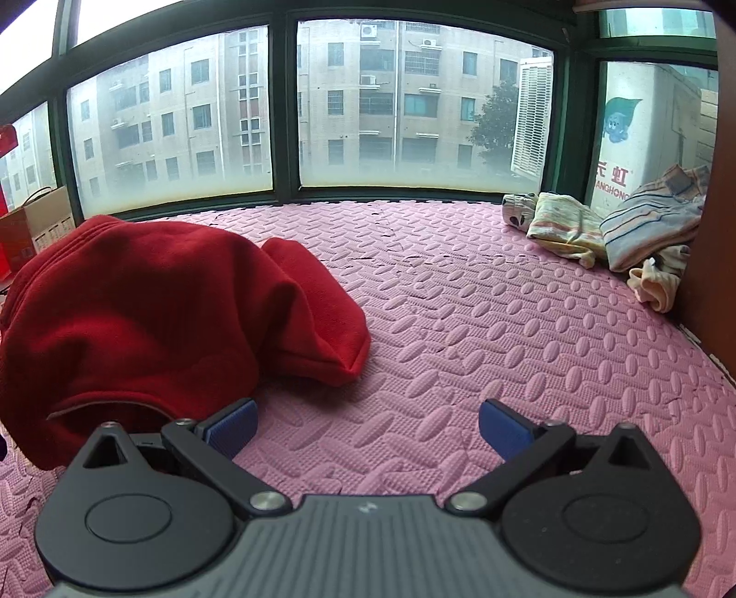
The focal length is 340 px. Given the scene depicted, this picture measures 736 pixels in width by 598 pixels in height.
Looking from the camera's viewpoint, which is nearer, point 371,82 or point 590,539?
point 590,539

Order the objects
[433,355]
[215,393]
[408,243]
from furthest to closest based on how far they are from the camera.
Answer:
[408,243], [433,355], [215,393]

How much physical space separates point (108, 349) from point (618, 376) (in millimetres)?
350

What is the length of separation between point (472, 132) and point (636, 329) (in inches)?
21.84

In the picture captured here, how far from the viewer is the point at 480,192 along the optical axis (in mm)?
709

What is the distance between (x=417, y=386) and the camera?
8.71 inches

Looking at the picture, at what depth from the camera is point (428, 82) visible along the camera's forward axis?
1.885 ft

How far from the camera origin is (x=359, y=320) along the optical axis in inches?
9.93

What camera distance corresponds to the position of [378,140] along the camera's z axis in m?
0.64

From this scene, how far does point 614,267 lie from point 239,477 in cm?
49.1

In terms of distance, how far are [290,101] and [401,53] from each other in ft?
0.81

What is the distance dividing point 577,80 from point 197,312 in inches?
32.98

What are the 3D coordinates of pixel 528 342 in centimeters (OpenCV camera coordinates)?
(13.3, 2.0, 26.0)

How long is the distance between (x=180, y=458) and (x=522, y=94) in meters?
0.84

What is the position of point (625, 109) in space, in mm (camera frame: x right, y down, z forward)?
(710, -574, 602)

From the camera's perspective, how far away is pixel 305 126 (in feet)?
2.02

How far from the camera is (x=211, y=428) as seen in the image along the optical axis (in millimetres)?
89

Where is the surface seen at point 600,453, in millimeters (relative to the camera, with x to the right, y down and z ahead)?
(56, 32, 63)

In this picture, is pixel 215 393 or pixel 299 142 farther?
pixel 299 142

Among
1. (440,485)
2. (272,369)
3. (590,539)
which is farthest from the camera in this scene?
(272,369)

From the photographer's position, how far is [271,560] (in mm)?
40

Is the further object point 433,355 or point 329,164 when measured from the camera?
point 329,164

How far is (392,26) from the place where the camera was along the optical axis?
0.50 metres
